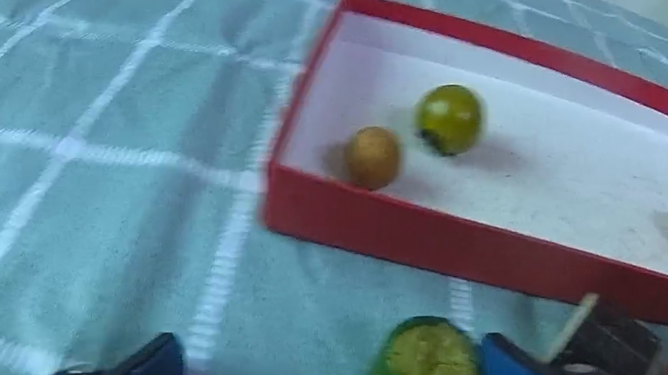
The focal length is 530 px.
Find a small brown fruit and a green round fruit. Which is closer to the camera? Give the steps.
Small brown fruit: at (372, 158), depth ≈ 22.0 cm
Green round fruit: at (450, 119), depth ≈ 24.4 cm
Compare the depths: 22.0 < 24.4
Closer to the camera: small brown fruit
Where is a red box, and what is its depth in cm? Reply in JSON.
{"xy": [523, 262], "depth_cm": 19.1}
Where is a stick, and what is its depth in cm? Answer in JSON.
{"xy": [611, 336], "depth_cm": 16.0}
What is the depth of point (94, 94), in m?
0.255
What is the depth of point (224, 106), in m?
0.264
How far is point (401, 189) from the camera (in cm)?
23.9
